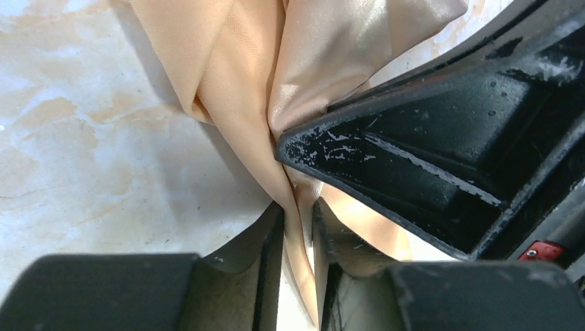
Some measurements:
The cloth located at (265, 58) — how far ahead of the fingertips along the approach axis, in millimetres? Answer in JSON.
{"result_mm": 28}
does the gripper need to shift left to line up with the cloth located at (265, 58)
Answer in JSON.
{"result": true}
